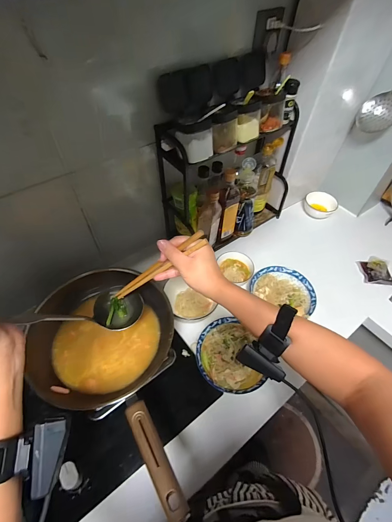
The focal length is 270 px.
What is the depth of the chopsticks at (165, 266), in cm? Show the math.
Edges: (115, 295), (204, 236)
Actual span ≈ 17.8 cm
Apparent span = √((204 - 115)² + (295 - 236)²) = 107 px
Distance from the camera = focal length · actual span / apparent span = 270 · 17.8 / 107 = 44.9 cm
